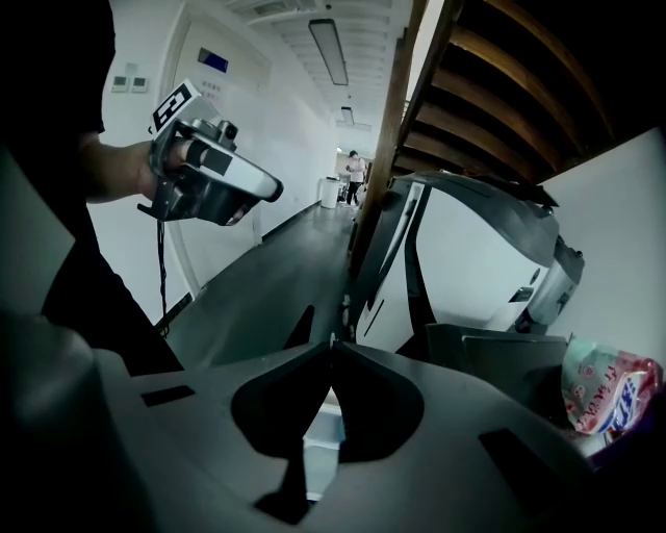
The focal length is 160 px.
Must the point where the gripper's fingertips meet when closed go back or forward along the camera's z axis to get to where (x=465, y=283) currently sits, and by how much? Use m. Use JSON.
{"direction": "forward", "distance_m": 0.206}

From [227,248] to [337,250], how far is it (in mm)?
1329

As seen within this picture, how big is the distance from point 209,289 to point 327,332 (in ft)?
3.567

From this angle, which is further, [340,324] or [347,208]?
[347,208]

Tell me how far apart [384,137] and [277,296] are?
5.232 feet

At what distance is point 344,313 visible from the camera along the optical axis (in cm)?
114.9

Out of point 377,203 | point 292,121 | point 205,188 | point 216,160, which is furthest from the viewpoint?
point 292,121

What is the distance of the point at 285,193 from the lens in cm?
230.1

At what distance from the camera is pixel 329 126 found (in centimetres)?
300.0

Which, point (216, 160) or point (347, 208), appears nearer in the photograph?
point (216, 160)

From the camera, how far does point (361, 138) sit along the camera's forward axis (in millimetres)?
3535

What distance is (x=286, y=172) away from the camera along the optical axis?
6.941 ft

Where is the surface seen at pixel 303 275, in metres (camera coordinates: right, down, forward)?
(-0.280, 0.097, 1.555)

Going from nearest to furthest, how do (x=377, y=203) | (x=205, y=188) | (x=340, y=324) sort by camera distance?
1. (x=205, y=188)
2. (x=340, y=324)
3. (x=377, y=203)

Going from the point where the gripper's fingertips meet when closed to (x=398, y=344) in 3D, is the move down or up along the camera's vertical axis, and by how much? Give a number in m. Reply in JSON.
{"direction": "down", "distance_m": 0.215}

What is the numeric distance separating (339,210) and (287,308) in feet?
10.982

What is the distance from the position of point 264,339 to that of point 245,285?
594 millimetres

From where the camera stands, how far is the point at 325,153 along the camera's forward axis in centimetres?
333.5

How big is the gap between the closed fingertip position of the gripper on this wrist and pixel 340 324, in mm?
1092

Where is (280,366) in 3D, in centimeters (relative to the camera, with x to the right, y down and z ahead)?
(-2.5, 5.0, 6.8)

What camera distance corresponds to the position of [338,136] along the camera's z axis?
357.6 centimetres

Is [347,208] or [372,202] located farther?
[347,208]

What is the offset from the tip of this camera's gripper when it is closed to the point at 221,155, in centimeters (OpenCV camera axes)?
(-9.3, -15.3, 0.1)

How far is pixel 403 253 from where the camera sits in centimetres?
50.4

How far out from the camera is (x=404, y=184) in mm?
535

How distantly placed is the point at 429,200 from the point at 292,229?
2329mm

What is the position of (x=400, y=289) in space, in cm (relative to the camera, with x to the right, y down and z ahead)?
(23.2, 8.2, 50.1)
